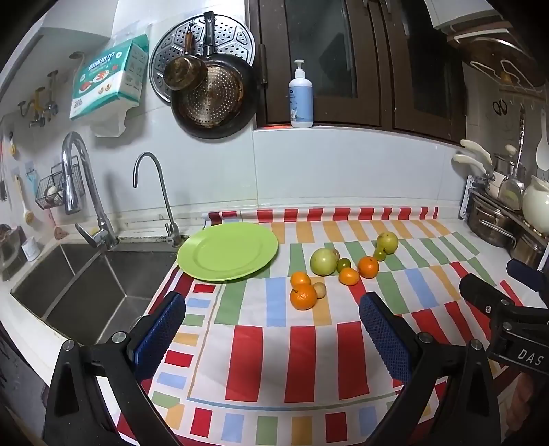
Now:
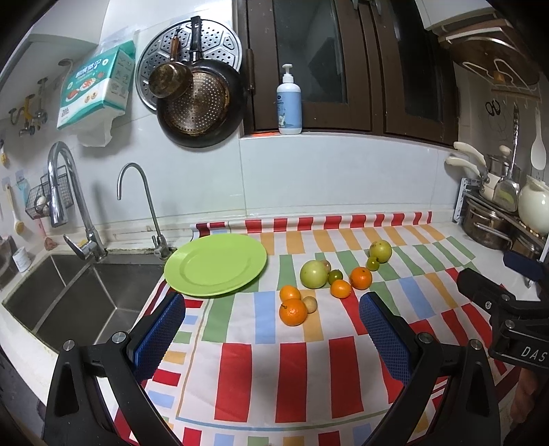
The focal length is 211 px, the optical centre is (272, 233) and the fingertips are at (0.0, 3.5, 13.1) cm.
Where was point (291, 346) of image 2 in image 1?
[301, 329]
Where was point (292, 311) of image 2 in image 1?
[303, 295]
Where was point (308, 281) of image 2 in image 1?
[318, 269]
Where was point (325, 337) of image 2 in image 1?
[333, 321]
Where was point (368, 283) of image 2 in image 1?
[375, 272]
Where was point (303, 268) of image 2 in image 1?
[312, 255]
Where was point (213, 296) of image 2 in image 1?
[226, 281]
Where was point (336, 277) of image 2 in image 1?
[344, 265]
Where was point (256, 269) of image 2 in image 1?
[267, 256]
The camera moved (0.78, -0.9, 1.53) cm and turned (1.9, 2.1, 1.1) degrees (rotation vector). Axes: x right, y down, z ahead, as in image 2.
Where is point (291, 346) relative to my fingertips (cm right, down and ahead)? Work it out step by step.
Same point in image 1: (301, 329)
Lens distortion: too large to triangulate
Depth by eye ~ 25.7 cm
Right of the camera ~ 2.7 cm
Down from the camera ~ 15.4 cm
From the fingertips = (right, down, depth) - fingertips = (2.7, 15.4, 25.7) - (0.0, 3.5, 13.1) = (2.7, 11.9, 12.6) cm
Would closing now pinch that exact spot? no
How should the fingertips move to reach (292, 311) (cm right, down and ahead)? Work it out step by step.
Same point in image 1: (303, 295)
Lens distortion: small
With the camera's turn undone = (303, 295) rotated by (-1.9, -2.1, -1.1) degrees = (297, 302)
Shift in y = 302 - 311 = -9 px, too small to triangulate
Depth by eye ~ 28.1 cm
Right of the camera ~ 2.9 cm
Down from the camera ~ 10.9 cm
From the fingertips = (right, down, depth) - fingertips = (2.9, 10.9, 28.1) - (0.0, 3.5, 13.1) = (2.9, 7.4, 15.0) cm
Would closing now pinch that exact spot? no
